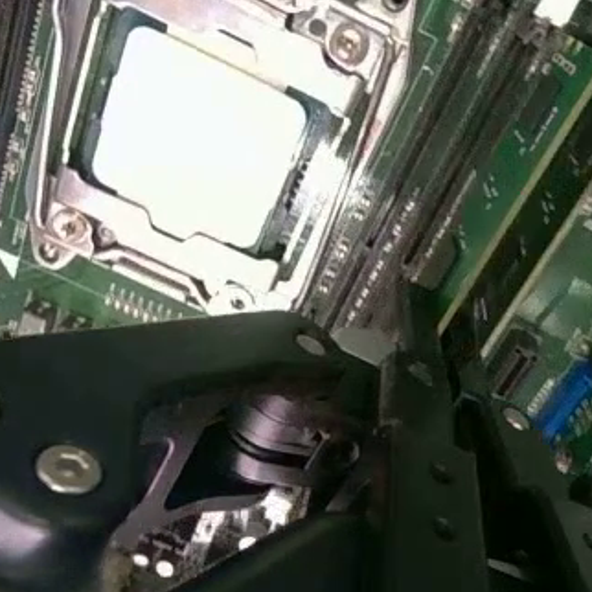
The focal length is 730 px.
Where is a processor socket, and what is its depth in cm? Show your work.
Position in the image: (223, 96)
Opposite edges: (48, 91), (369, 155)
Size in pixels = sqrt((369 - 48)**2 + (155 - 91)**2) = 327 px
Actual size ~ 7.6 cm
Depth = focal length * actual size / size in pixels = 730 * 7.6 / 327 = 17.0 cm
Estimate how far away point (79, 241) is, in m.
0.185
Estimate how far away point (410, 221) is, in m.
0.180
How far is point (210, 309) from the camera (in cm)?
19.4
